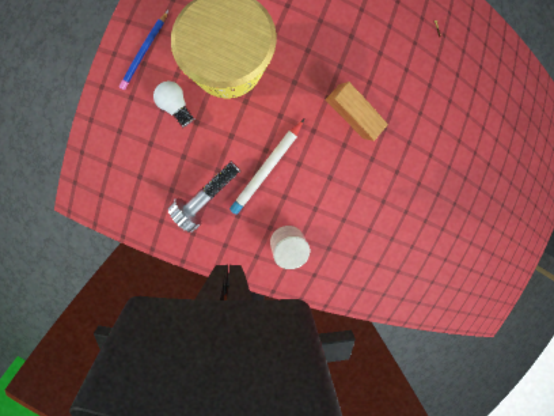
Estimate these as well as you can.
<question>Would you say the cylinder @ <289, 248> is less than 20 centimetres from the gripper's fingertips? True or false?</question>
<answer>True.</answer>
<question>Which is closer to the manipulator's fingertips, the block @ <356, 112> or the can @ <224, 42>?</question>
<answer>The can.</answer>
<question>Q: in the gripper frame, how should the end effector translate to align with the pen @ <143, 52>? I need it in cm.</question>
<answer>Left by 10.0 centimetres / up by 14.8 centimetres.</answer>
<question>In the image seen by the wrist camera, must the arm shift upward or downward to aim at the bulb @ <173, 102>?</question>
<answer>Up.</answer>
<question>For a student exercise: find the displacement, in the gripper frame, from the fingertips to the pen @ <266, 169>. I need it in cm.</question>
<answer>Right by 3.1 centimetres / up by 2.1 centimetres / forward by 16.1 centimetres.</answer>
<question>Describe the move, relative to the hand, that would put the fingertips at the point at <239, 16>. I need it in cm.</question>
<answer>Right by 0.5 centimetres / up by 14.8 centimetres / forward by 6.4 centimetres.</answer>
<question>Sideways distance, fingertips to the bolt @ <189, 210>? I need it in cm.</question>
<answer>Left by 4.9 centimetres.</answer>
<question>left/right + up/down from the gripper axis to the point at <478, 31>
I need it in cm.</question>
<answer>Right by 34.4 centimetres / up by 22.1 centimetres.</answer>
